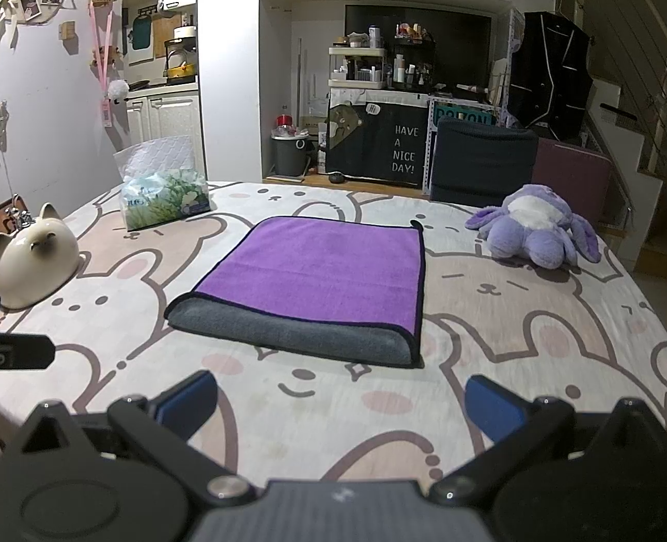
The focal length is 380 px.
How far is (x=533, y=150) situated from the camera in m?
1.218

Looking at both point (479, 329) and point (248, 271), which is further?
point (248, 271)

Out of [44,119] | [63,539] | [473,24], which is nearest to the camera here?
[63,539]

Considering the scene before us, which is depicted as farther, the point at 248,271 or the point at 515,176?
the point at 515,176

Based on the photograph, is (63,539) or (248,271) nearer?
(63,539)

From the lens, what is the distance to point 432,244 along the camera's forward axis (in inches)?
24.76

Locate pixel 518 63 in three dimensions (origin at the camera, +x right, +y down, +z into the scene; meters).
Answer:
(0.981, -1.127, 1.670)

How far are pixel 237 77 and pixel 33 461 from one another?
2472 millimetres

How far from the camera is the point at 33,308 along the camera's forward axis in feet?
1.480

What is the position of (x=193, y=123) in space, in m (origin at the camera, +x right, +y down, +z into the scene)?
(-0.951, -1.010, 2.363)

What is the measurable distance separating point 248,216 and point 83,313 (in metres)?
0.363

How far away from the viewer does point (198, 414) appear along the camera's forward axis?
4.44 inches

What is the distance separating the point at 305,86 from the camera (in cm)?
250.0

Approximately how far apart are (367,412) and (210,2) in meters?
2.509

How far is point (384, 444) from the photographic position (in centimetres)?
30.9

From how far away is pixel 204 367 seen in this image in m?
0.382

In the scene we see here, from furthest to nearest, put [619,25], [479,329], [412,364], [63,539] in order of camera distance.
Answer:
[619,25] > [479,329] > [412,364] > [63,539]

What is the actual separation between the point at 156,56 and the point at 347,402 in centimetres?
328.8

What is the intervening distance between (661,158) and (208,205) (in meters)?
2.602

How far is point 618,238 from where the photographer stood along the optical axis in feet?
6.596

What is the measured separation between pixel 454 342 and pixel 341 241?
0.879ft

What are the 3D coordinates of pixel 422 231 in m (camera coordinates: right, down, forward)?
(0.158, -0.070, 0.667)

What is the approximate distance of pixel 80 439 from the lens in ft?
0.205
